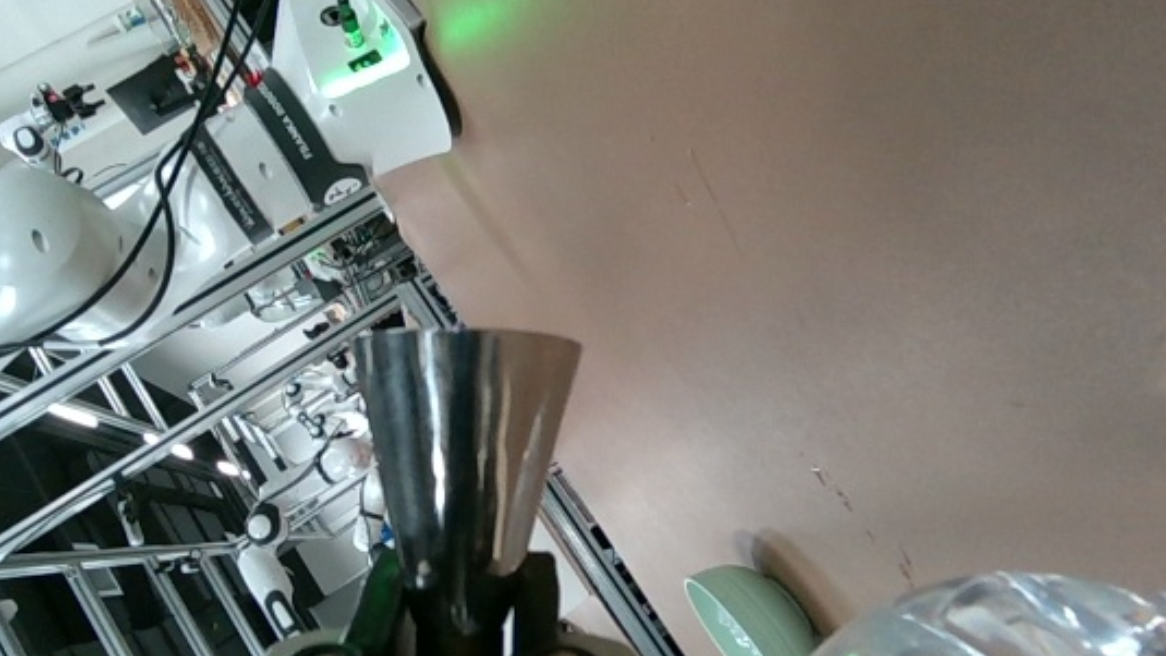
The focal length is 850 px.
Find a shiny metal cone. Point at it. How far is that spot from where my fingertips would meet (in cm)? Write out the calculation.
Where the fingertips would meet: pixel (463, 634), depth ≈ 16.4 cm
Shiny metal cone: pixel (463, 404), depth ≈ 13.6 cm
Ahead = object depth - fingertip depth = 13.6 - 16.4 = -2.8 cm
Right of the fingertips ≈ 0.2 cm
Down from the fingertips ≈ -4.8 cm
Straight-line distance = sqrt(ahead^2 + right^2 + down^2) = sqrt((-2.8)^2 + 0.2^2 + (-4.8)^2) = 5.6 cm
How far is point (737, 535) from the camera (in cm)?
72.0
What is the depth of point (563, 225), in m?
0.660
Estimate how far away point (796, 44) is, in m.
0.305
